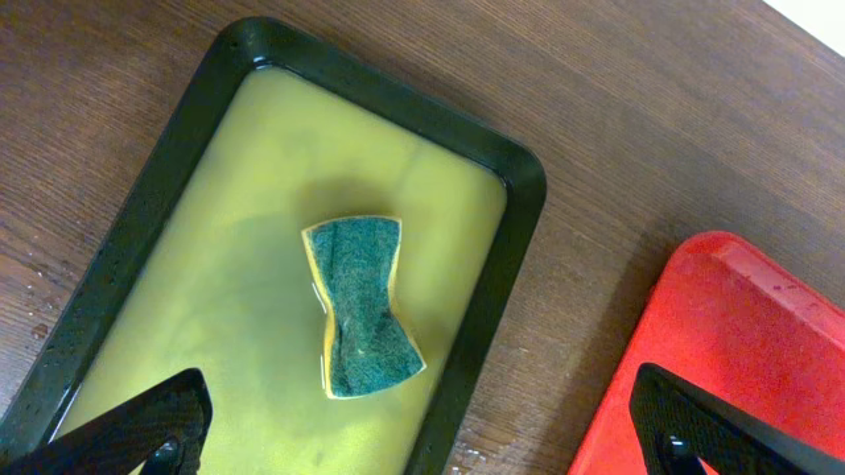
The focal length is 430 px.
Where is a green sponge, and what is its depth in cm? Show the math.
Position in the image: (371, 351)
Edges: (348, 218), (377, 390)
Apparent size = sqrt((377 - 348)^2 + (390 - 218)^2) = 174 px
Actual size ≈ 8.9 cm
Depth = focal length * actual size / apparent size = 430 * 8.9 / 174 = 22.0 cm
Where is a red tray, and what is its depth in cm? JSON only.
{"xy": [741, 329], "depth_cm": 30.8}
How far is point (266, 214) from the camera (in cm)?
24.0
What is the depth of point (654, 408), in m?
0.086
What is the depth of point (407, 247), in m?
0.257
